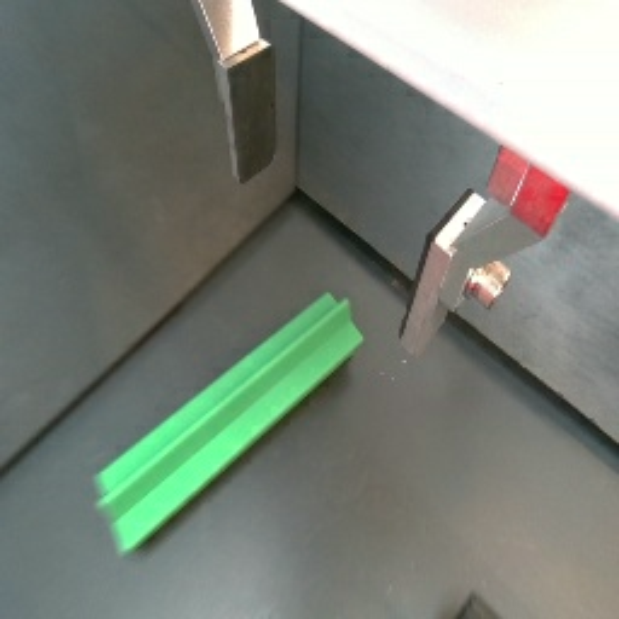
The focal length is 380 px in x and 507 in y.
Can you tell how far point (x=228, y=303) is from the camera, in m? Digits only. 0.264
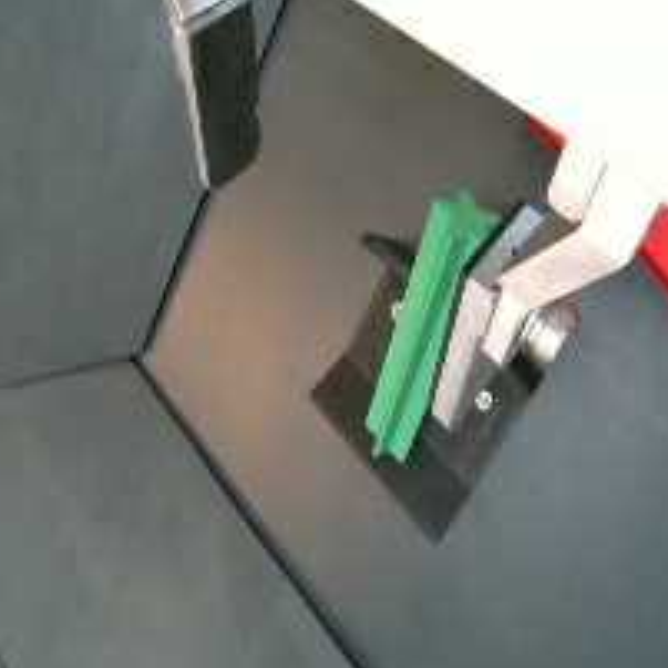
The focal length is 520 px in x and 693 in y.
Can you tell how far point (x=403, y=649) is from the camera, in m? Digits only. 0.399
